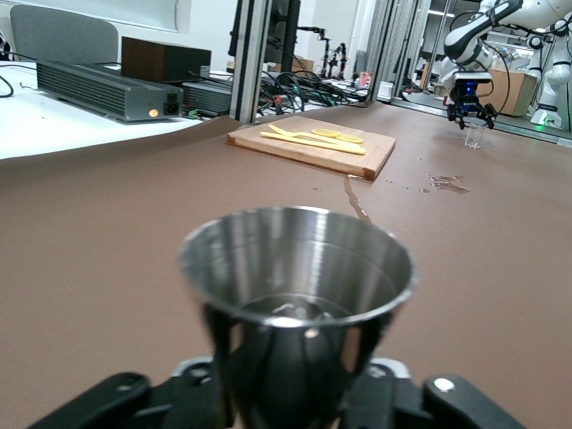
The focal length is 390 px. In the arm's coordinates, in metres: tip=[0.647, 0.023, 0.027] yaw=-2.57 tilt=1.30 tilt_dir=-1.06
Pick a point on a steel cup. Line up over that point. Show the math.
Steel cup: pixel (295, 294)
Going straight down, the gripper lands at: (285, 410)
Gap right in the picture ≈ -0.006 m, after correcting for the viewing angle (in raw pixels, the point is right of the landing spot)
Gap up in the picture ≈ -0.028 m, after correcting for the viewing angle (in raw pixels, the point is above the landing spot)
Picture right, in the arm's axes = (cos(yaw), sin(yaw)) = (cos(-2.57), sin(-2.57)) = (-0.841, -0.541)
Picture up, in the arm's axes = (-sin(yaw), cos(yaw)) = (0.541, -0.841)
Move = gap right × picture right + gap up × picture up = -0.006 × (-0.841, -0.541) + (-0.028) × (0.541, -0.841) = (-0.010, 0.027) m
Goal = tip + move = (0.647, 0.023) + (-0.010, 0.027) = (0.637, 0.050) m
Distance to move = √((-0.010)² + 0.027²) = 0.029 m
Lined up before the move (within 0.02 m)? 0.029 ≥ 0.02, so no
